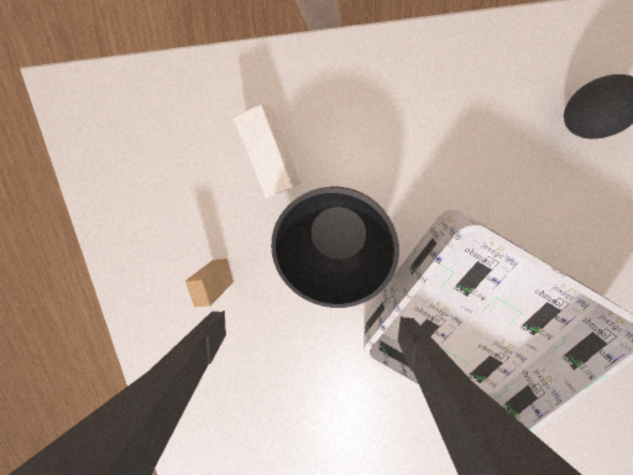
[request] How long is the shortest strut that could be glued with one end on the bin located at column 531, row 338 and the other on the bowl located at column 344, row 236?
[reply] approximately 0.017 m
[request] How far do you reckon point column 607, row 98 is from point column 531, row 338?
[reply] approximately 0.206 m
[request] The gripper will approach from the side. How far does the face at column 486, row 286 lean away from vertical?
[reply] approximately 90°
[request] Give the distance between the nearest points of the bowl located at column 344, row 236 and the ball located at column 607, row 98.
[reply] approximately 0.138 m
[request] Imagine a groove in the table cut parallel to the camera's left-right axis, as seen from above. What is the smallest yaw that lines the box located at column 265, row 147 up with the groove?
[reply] approximately 70°
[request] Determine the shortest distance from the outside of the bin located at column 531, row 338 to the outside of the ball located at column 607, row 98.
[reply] approximately 0.084 m
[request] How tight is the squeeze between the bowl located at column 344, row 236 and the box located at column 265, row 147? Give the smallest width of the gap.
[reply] approximately 0.011 m
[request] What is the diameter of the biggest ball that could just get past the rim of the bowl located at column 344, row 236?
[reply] approximately 0.095 m
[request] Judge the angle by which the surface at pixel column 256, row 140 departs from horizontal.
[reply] approximately 0°
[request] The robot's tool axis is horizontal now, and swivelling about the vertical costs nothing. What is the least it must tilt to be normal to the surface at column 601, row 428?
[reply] approximately 90°
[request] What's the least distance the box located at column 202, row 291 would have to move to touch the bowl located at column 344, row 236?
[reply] approximately 0.073 m
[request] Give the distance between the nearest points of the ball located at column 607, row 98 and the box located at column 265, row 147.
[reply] approximately 0.203 m
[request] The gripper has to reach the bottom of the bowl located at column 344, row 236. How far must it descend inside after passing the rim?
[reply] approximately 0.048 m
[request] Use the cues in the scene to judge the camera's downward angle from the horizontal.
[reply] approximately 69°
